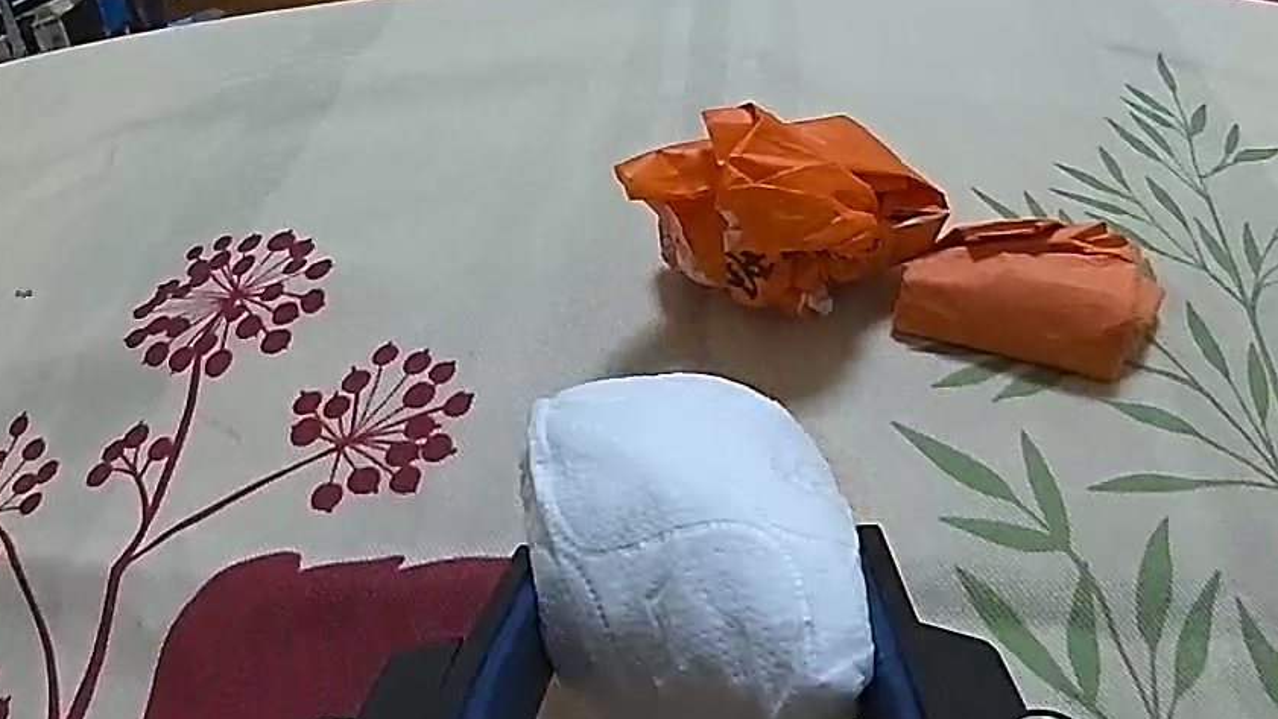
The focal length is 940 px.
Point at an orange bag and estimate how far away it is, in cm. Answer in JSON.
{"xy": [771, 210], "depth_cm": 17.2}
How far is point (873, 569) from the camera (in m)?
0.103
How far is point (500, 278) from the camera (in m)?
0.213
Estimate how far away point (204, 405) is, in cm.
19.2
